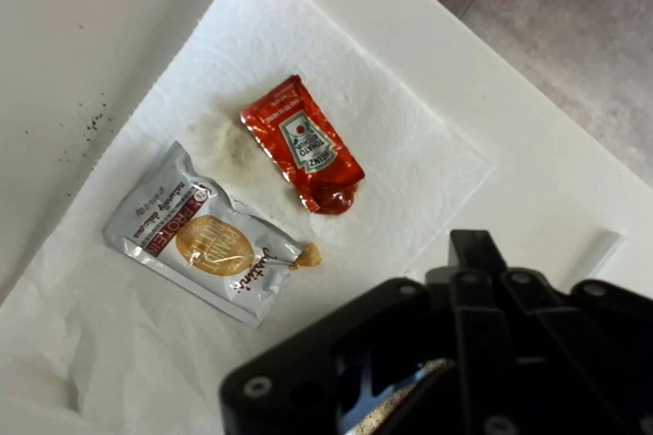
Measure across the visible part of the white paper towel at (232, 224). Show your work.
Real size ~ 27.8 cm
Endpoints: (76, 407), (374, 61)
Apparent size = sqrt((374 - 76)**2 + (407 - 61)**2) = 457 px
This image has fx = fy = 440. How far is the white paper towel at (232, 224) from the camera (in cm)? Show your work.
Distance = focal length * real size / apparent size = 440 * 27.8 / 457 = 26.8 cm
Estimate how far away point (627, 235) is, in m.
0.32
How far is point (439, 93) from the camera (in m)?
0.26
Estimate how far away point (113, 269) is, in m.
0.26
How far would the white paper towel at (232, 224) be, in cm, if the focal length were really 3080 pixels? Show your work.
Distance = focal length * real size / apparent size = 3080 * 27.8 / 457 = 187.4 cm
